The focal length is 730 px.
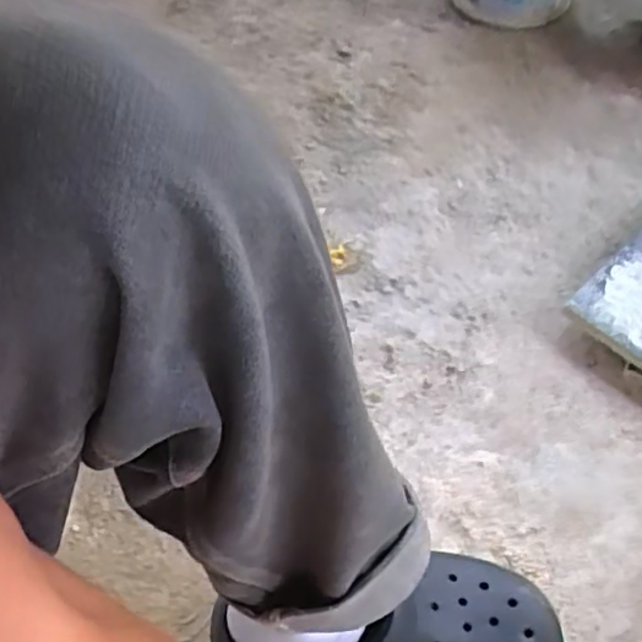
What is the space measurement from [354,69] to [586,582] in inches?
28.06

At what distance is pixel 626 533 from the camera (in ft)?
2.166

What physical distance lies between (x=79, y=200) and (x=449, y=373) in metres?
0.607

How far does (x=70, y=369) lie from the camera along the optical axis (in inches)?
8.63

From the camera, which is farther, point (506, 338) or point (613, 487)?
point (506, 338)

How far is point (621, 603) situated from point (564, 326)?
11.67 inches

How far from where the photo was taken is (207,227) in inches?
8.30

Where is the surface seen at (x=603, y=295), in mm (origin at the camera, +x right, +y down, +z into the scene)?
(300, -25, 781)

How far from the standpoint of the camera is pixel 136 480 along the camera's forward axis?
31.2 cm

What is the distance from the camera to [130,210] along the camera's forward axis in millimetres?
193

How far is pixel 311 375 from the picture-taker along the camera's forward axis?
303mm

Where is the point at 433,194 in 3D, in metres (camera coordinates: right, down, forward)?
(0.138, -0.155, 0.914)

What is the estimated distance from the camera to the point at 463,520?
663mm

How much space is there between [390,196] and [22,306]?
721 millimetres

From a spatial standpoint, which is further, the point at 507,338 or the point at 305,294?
the point at 507,338

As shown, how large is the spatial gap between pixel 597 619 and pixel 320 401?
44.8cm

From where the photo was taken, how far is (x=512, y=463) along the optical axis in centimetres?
69.5

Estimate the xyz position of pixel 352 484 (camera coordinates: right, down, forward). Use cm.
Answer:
(1.5, 7.9, 34.8)

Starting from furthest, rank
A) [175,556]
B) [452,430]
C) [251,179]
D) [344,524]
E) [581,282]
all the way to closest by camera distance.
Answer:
[581,282] → [452,430] → [175,556] → [344,524] → [251,179]

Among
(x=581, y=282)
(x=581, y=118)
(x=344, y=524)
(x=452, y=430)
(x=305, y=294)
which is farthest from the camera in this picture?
(x=581, y=118)

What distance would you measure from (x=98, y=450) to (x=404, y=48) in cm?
95.0

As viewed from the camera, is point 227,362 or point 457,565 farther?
point 457,565

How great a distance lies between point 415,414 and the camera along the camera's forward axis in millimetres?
728
